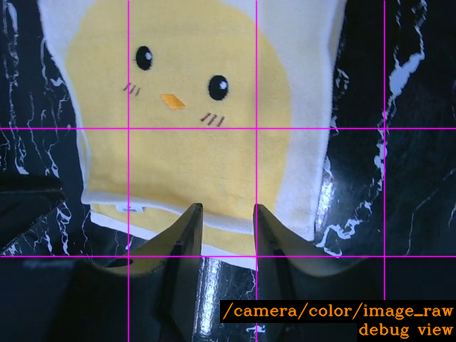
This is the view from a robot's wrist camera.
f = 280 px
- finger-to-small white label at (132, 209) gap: 0.194m
